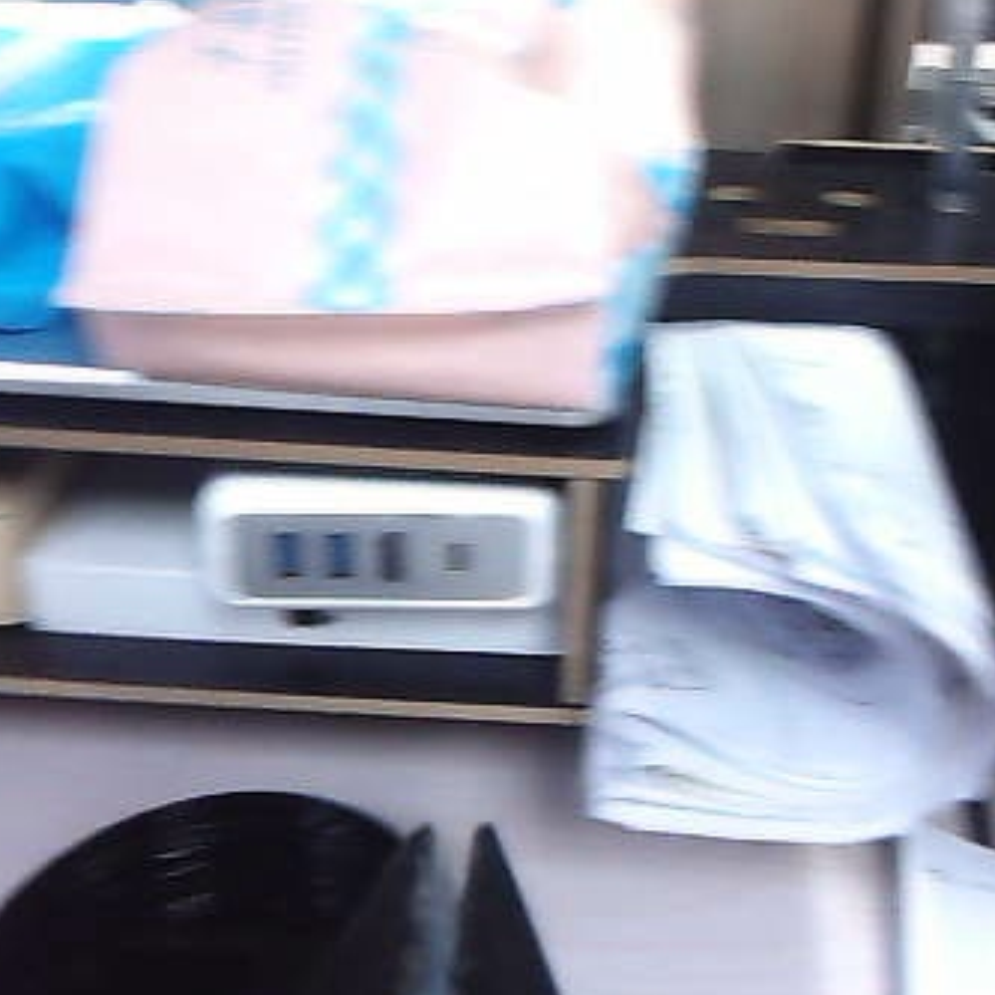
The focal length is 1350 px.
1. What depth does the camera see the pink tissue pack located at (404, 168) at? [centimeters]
27.1 cm
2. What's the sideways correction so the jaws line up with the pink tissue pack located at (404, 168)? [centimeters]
3.2 cm left
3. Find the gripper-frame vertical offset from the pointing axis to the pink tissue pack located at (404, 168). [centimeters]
3.5 cm down
